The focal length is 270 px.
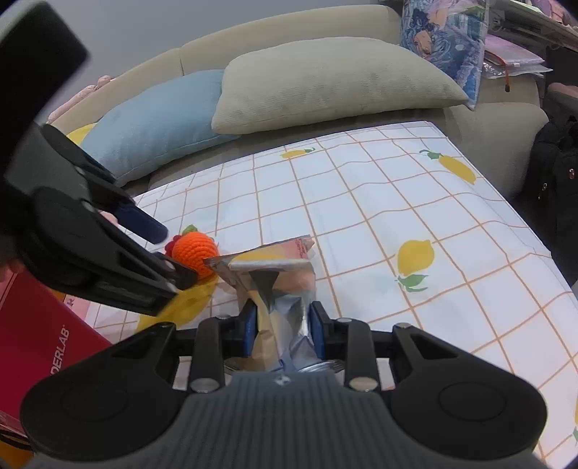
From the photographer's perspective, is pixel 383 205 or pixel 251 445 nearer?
pixel 251 445

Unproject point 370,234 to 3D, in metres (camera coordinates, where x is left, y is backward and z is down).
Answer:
(-0.073, -0.223, -0.007)

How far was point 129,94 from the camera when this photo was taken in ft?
2.934

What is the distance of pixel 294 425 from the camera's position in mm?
41

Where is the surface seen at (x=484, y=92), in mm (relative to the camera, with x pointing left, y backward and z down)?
(-445, -407, -334)

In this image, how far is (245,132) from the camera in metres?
0.399

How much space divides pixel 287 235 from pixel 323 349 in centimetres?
16.2

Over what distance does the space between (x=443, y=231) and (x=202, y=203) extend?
0.883ft

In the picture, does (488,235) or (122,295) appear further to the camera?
(488,235)

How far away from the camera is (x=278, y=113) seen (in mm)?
377

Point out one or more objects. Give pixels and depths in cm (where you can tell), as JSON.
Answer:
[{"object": "beige cushion", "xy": [325, 79], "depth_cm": 35.8}, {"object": "ball", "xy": [195, 253], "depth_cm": 21.0}, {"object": "dark bag", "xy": [556, 170]}, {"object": "blue cushion", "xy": [155, 123], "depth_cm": 41.1}, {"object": "patterned bag", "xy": [441, 40], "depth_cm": 39.7}, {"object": "red box", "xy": [43, 343]}]

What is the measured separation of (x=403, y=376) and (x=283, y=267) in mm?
79

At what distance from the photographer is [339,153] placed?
330 mm

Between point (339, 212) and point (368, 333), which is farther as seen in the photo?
point (339, 212)

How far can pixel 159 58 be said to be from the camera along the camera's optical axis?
2.824 ft

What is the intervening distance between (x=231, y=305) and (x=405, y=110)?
42.5 cm

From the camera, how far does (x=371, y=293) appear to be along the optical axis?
183 millimetres

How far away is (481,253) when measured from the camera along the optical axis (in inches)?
6.94
